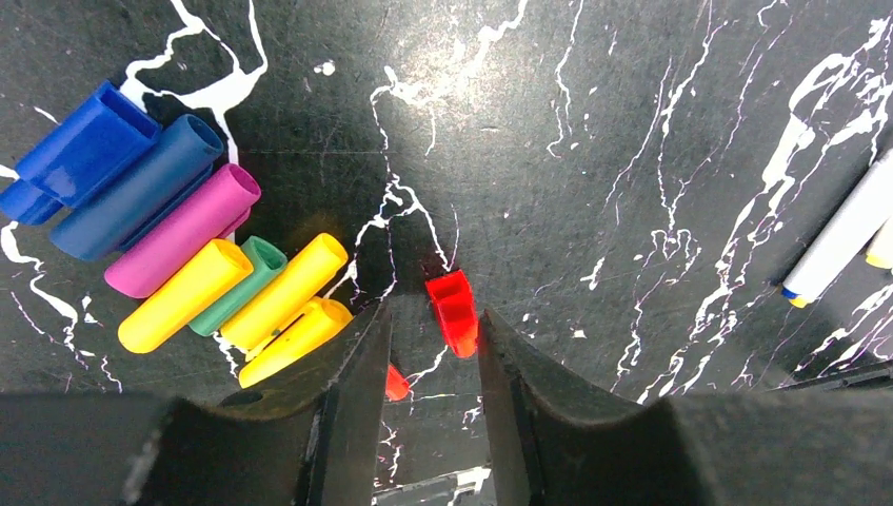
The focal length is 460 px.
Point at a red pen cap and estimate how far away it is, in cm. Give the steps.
Location: (453, 310)
Edge pixels: (438, 321), (476, 309)
Apparent span = sqrt((476 - 438)^2 + (321 - 309)^2) = 40 px
Physical span: about 1.3 cm
Depth = focal length * physical span / apparent span = 460 * 1.3 / 40 = 14.9 cm
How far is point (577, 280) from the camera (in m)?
0.178
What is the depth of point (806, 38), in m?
0.140
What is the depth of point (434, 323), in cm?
16.8
